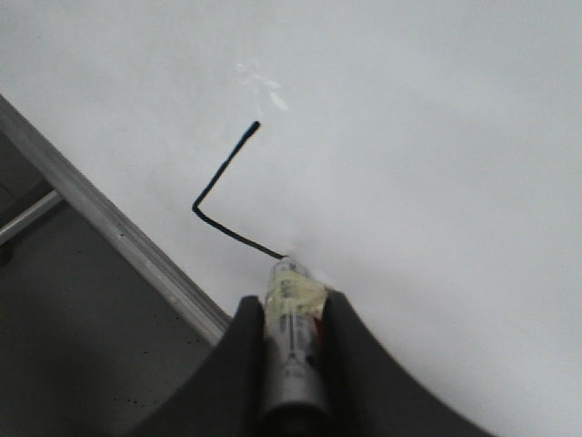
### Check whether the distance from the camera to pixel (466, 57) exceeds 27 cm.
No

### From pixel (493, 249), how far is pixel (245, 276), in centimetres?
About 11 cm

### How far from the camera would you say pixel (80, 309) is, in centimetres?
About 116 cm

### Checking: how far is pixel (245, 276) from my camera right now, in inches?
About 9 in

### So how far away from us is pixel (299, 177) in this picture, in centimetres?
About 20 cm

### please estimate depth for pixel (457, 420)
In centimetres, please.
About 6 cm

